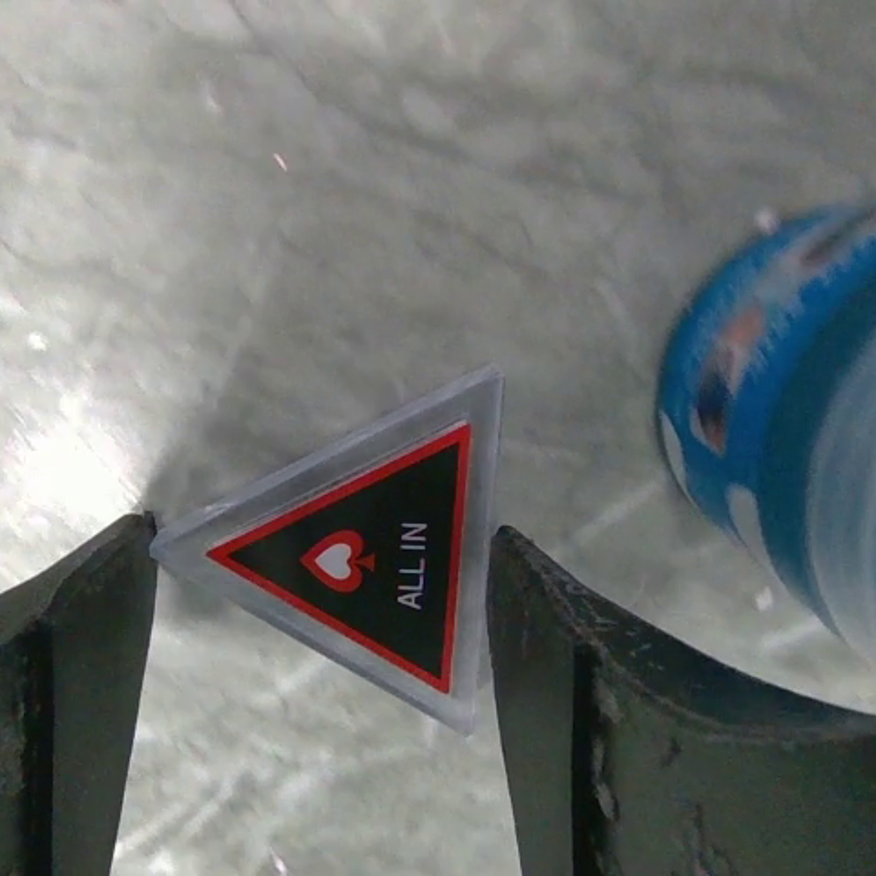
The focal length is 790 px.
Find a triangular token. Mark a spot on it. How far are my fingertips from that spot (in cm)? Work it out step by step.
Where the fingertips would meet: pixel (324, 535), depth ≈ 14.9 cm
Triangular token: pixel (340, 546), depth ≈ 14.4 cm
Forward = object depth - fingertip depth = 14.4 - 14.9 = -0.5 cm
Right of the fingertips ≈ 0.3 cm
Down from the fingertips ≈ 0.1 cm
Straight-line distance = √(forward² + right² + down²) = √((-0.5)² + 0.3² + 0.1²) = 0.6 cm
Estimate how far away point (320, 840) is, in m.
0.176
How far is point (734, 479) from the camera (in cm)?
11.7
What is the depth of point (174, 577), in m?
0.157
